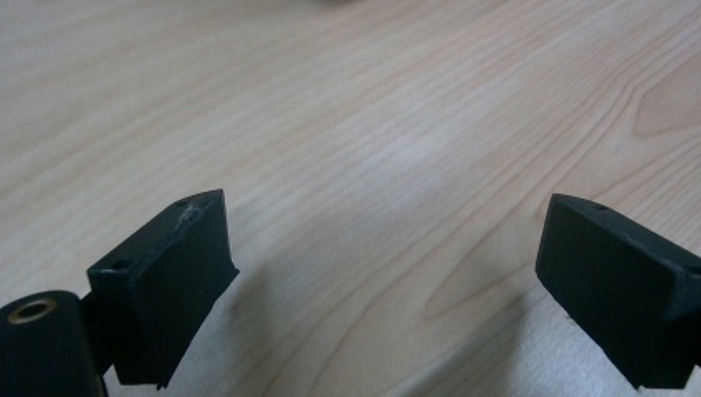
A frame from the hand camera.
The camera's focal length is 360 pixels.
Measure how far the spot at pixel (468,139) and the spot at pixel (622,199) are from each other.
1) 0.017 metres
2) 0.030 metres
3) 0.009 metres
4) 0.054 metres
4

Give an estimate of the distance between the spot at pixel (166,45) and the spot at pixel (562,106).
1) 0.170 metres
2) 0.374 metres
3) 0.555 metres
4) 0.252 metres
1

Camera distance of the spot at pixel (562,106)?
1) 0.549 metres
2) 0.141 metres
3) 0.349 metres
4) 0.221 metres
2

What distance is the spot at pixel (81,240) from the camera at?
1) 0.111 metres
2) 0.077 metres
1

